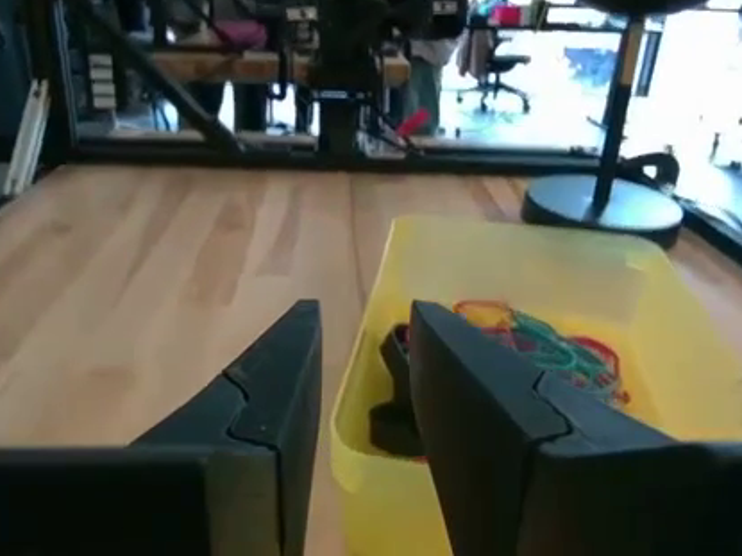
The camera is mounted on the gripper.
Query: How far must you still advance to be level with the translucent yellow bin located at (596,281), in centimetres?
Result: 29.1 cm
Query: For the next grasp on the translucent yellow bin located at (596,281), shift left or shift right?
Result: right
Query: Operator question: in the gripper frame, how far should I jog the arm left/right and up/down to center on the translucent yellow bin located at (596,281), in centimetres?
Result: right 19.1 cm, down 12.9 cm
